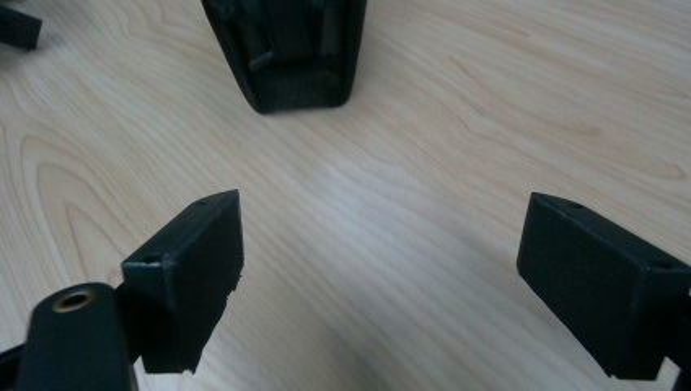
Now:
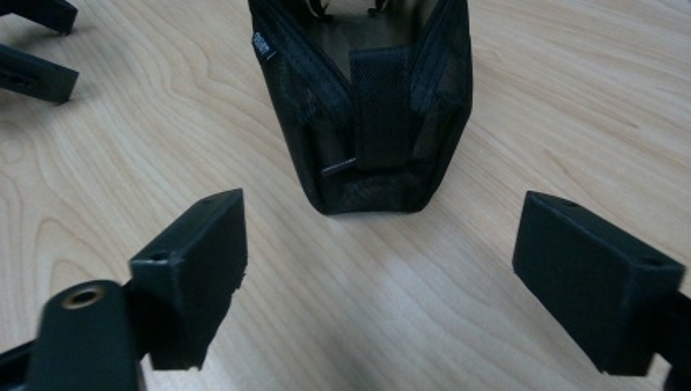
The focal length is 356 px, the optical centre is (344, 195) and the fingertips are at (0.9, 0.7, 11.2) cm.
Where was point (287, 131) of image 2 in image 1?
[218, 32]
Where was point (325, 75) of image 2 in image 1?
out of view
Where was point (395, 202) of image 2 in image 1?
[319, 98]
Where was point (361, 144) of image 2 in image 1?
[271, 34]
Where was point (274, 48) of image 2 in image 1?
out of view
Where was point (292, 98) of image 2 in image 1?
[218, 4]
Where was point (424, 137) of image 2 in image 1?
[327, 32]
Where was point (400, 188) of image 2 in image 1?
[320, 84]
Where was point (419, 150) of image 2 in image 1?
[326, 45]
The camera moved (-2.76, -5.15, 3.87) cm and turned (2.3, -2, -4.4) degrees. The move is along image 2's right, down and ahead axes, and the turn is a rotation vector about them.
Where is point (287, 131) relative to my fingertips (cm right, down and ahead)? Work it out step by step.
Same point in image 1: (218, 32)
Lens distortion: small
Without the rotation = (218, 32) rotated by (-2.3, 2, 4.4) degrees = (246, 42)
Shift in y = 42 − 131 = -89 px
Pixels from centre = 42 − 195 = -153 px
Depth = (focal length × move down − pixels from centre × move ahead) ÷ shift = (356 × (-5.15) − (-153) × 3.87) ÷ (-89) = (-1833.4 − (-592.11)) ÷ (-89) = -1241.29 ÷ (-89) = 13.9 cm
Right of the camera = (x − centre x) × depth ÷ focal length = (287 − 344) × 13.9 ÷ 356 = -2.2 cm
Down from the camera = (y − centre y) × depth ÷ focal length = (131 − 195) × 13.9 ÷ 356 = -2.5 cm
Offset = (right, down, depth) − fingertips = (-2.2, -2.5, 13.9) − (0.9, 0.7, 11.2) = (-3.1, -3.2, 2.7) cm
Would the fingertips close on that exact spot? no
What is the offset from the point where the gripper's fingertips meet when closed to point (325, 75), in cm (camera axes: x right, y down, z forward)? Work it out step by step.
Same point in image 1: out of view, so can't triangulate
Estimated depth ≈ 12.5 cm
Right of the camera = (x − centre x) × depth ÷ focal length = (325 − 344) × 12.5 ÷ 356 = -0.7 cm
Down from the camera = (y − centre y) × depth ÷ focal length = (75 − 195) × 12.5 ÷ 356 = -4.2 cm
Offset = (right, down, depth) − fingertips = (-0.7, -4.2, 12.5) − (0.9, 0.7, 11.2) = (-1.6, -4.9, 1.3) cm
Would the fingertips close on that exact spot? no
